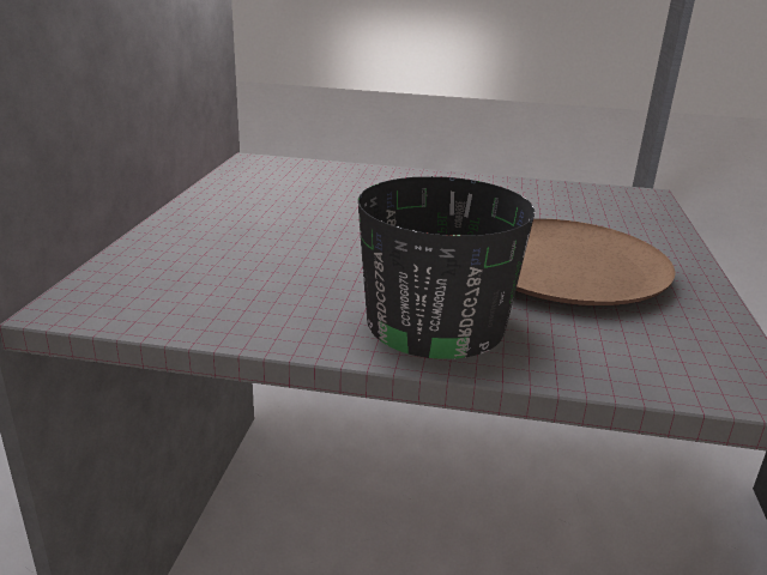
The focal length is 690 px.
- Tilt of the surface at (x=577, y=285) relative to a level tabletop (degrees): 0
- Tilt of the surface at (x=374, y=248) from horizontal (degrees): 84
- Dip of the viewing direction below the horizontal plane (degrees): 26
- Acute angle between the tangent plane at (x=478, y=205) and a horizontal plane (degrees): 85
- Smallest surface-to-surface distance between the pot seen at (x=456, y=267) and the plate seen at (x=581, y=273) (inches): 0.9
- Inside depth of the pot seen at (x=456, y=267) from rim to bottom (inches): 5.1
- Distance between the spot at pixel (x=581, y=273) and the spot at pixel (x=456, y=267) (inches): 11.7
